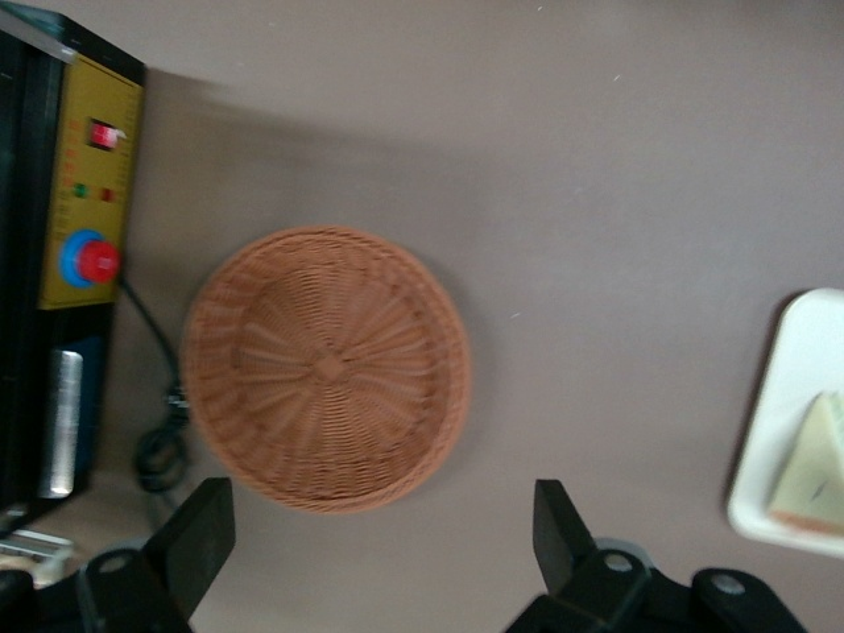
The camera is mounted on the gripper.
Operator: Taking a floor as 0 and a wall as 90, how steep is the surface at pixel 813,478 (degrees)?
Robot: 2°
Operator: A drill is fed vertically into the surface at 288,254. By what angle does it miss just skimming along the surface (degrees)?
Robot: 33°
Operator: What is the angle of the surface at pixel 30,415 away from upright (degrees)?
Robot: 0°
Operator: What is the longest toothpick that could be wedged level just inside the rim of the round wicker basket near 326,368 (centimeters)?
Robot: 27.4 cm
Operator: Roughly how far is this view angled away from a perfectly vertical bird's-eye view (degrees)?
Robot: 8°
